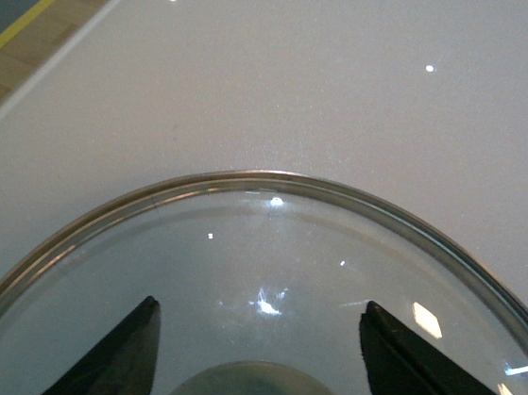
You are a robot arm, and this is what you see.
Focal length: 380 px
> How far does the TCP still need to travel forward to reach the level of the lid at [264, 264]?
57 millimetres.
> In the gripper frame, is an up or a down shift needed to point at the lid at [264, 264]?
Down.
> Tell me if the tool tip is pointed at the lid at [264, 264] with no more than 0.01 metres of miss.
No.
